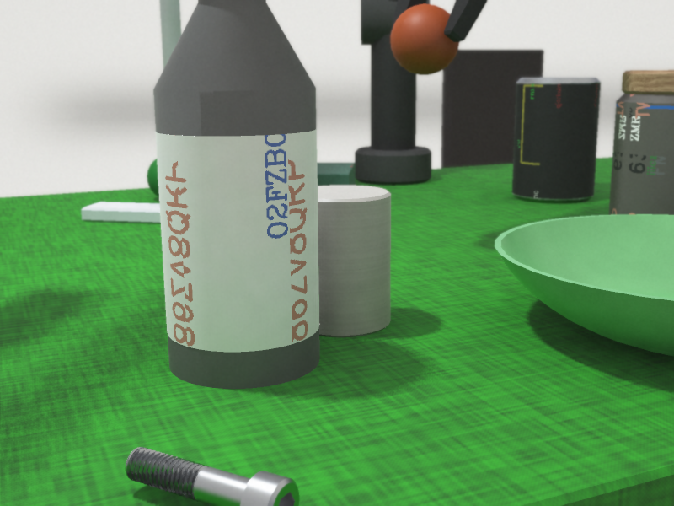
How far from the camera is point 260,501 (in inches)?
8.15

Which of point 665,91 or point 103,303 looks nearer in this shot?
point 103,303

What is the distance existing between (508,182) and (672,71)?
0.36 m

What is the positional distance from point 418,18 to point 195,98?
23.6cm

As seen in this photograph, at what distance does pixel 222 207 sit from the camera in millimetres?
296

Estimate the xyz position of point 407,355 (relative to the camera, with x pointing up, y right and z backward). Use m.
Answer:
(-0.044, 0.030, -0.346)

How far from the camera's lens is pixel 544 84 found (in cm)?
70.3

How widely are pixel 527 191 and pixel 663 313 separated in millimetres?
445

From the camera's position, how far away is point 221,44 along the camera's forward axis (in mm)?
292

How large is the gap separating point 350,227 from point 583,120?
1.380ft

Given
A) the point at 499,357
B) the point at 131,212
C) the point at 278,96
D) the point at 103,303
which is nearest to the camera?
the point at 278,96

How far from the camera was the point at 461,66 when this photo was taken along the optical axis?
2.43 m

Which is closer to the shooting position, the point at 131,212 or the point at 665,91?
the point at 665,91

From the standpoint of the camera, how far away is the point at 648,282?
43.1 centimetres

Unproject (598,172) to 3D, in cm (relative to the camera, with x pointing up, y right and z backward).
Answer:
(9.3, 30.3, -93.7)

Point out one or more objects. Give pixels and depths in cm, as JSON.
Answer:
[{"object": "bolt", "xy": [209, 481], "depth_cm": 21.9}, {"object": "cylinder", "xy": [354, 260], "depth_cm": 36.1}]

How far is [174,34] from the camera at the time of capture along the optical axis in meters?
0.62

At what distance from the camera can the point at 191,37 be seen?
29.8 centimetres
